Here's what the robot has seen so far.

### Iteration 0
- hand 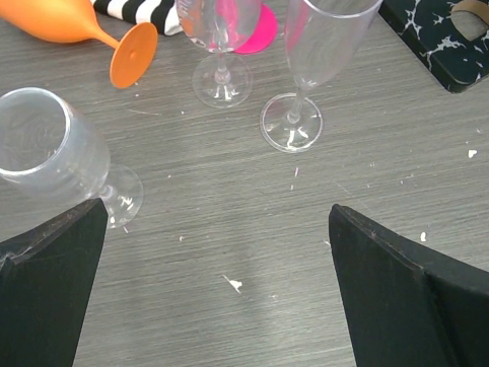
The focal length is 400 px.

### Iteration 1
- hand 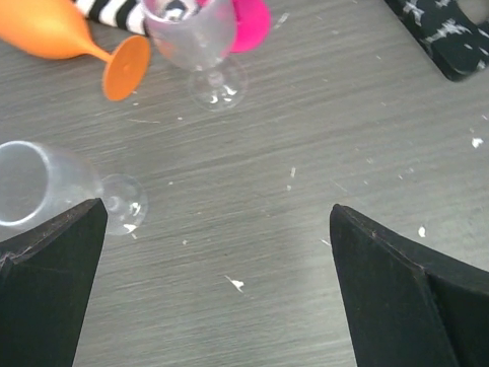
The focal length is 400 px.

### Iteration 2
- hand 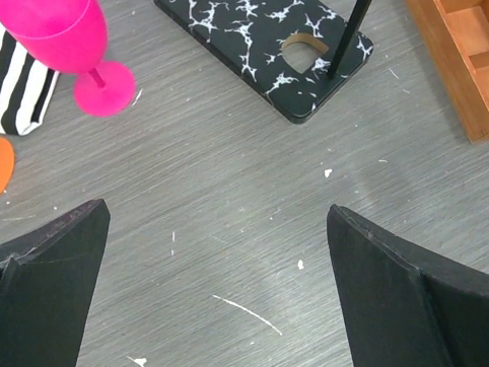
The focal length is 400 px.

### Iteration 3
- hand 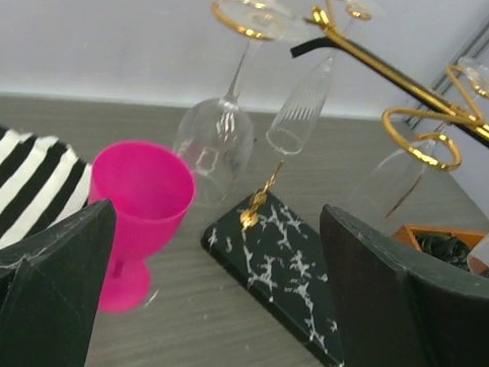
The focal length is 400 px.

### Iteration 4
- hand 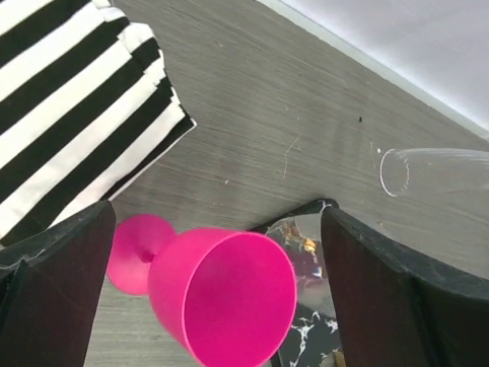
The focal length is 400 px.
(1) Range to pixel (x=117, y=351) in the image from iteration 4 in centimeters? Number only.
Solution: 35.8
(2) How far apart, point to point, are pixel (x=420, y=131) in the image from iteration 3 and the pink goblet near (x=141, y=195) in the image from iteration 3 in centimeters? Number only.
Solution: 78.3
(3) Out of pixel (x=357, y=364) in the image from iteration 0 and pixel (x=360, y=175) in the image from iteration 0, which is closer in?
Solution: pixel (x=357, y=364) in the image from iteration 0
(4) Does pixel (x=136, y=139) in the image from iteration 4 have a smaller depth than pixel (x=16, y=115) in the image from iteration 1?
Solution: yes
